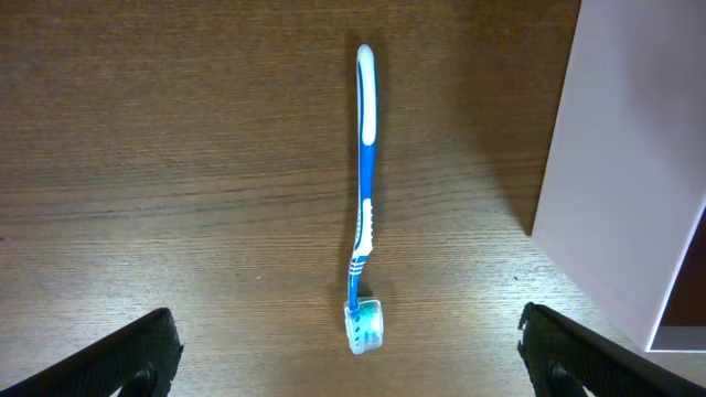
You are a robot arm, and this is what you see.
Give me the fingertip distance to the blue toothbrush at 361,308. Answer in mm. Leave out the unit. 143
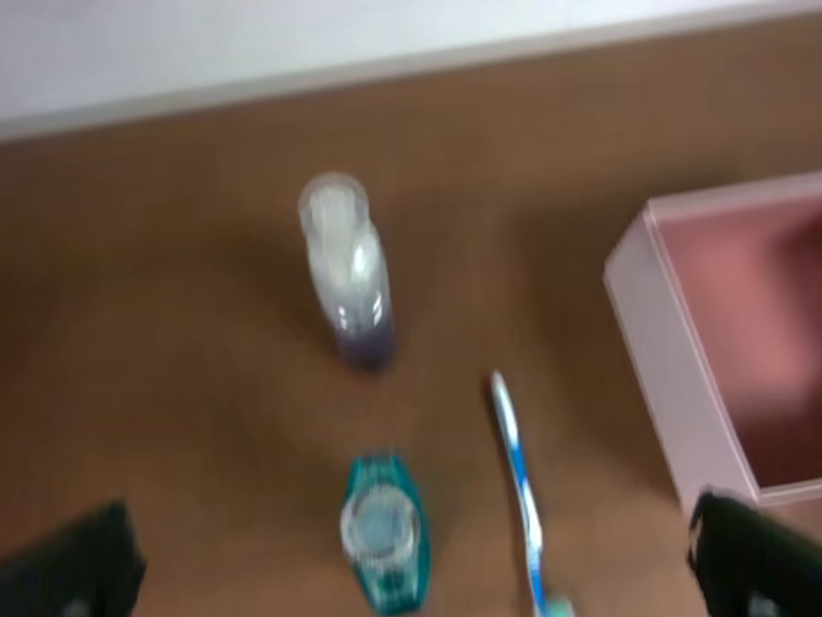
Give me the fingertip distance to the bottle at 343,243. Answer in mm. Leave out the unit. 217
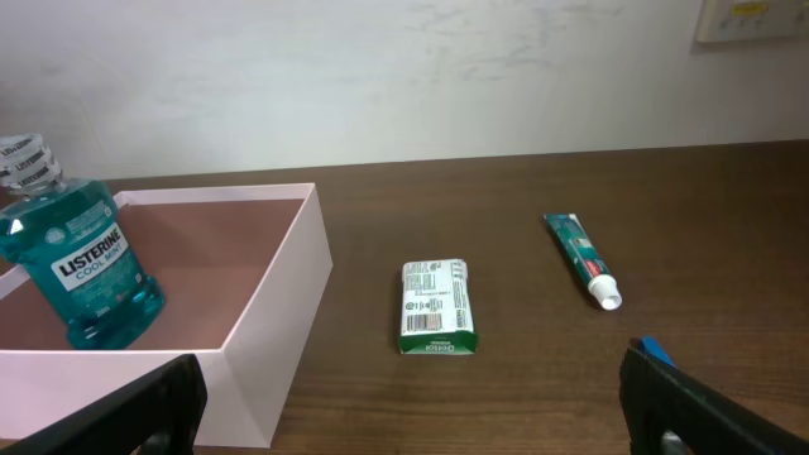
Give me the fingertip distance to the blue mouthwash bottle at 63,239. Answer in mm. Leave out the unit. 311
